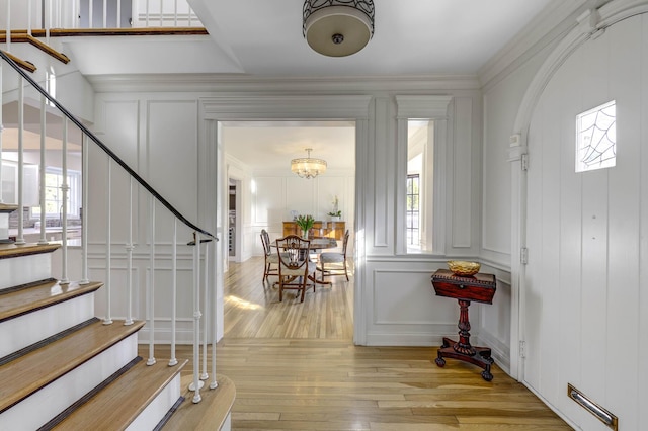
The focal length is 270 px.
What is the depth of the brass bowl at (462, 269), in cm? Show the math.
Edge pixels: (447, 265), (480, 268)
Actual span ≈ 28.2 cm
Span in the image = √((480 − 447)² + (268 − 265)²) = 33 px
Depth = focal length × actual span ÷ span in the image = 270 × 28.2 ÷ 33 = 230.7 cm
